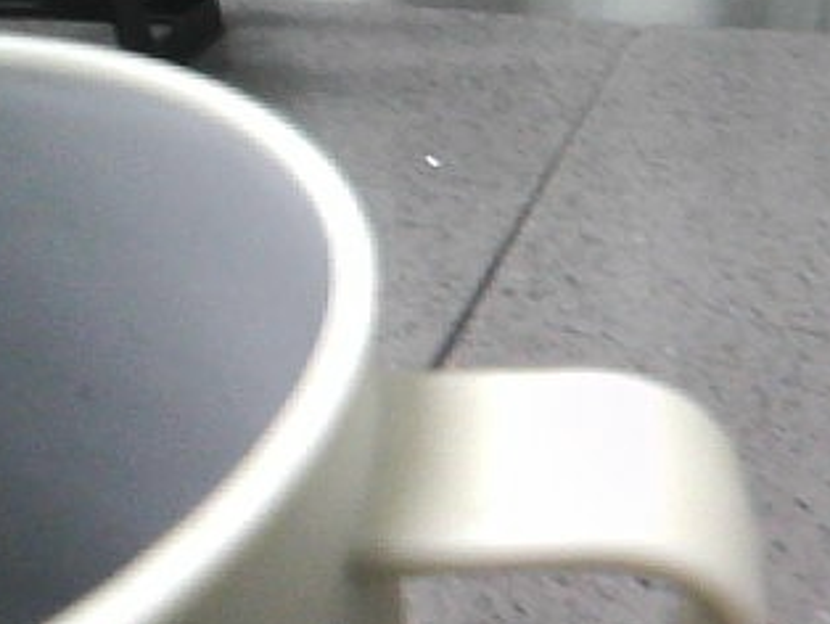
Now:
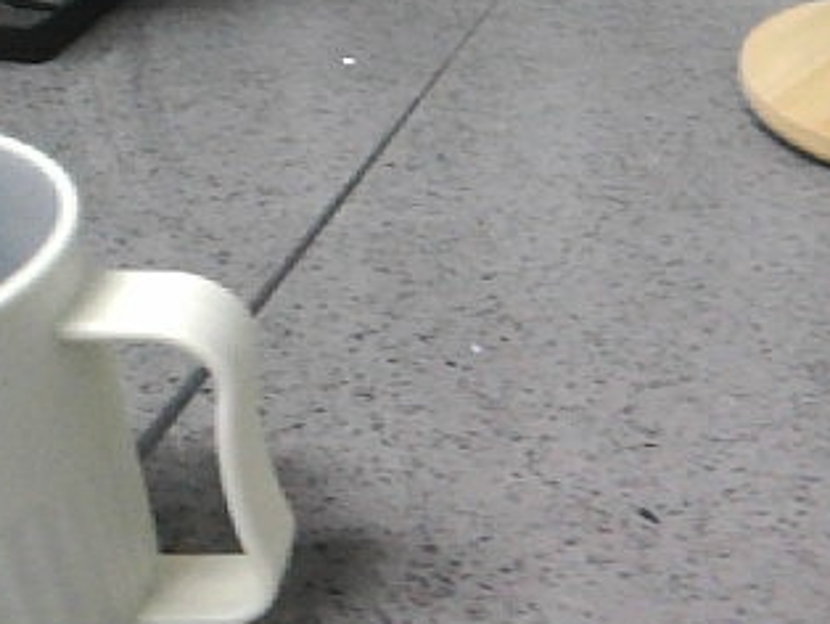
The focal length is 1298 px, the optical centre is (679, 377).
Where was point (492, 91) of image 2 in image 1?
[618, 193]
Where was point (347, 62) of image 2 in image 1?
[433, 162]
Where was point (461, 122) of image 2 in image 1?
[586, 235]
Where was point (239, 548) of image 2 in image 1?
out of view
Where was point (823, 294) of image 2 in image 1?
out of view
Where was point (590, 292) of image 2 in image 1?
[812, 465]
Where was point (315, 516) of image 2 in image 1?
out of view
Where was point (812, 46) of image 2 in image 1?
out of view
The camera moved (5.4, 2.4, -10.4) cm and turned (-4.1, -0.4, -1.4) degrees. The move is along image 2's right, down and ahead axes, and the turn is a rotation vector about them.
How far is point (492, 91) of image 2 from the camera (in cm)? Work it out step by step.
Match in image 1: (618, 193)
Lens distortion: small
Corrected for the turn = (618, 193) rotated by (4.1, 0.4, 1.4) degrees = (632, 96)
Shift in x = 632 - 492 = 140 px
Pixels from centre = 632 - 679 = -47 px
Depth = (focal length * move right - pixels from centre * move ahead) / shift = (1298 * 5.4 - (-47) * (-10.4)) / 140 = (7009.2 - 488.8) / 140 = 6520.4 / 140 = 46.6 cm
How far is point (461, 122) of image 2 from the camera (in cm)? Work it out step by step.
Match in image 1: (586, 235)
Lens distortion: small
Corrected for the turn = (586, 235) rotated by (4.1, 0.4, 1.4) degrees = (599, 138)
Shift in x = 599 - 461 = 138 px
Pixels from centre = 599 - 679 = -80 px
Depth = (focal length * move right - pixels from centre * move ahead) / shift = (1298 * 5.4 - (-80) * (-10.4)) / 138 = (7009.2 - 832) / 138 = 6177.2 / 138 = 44.8 cm
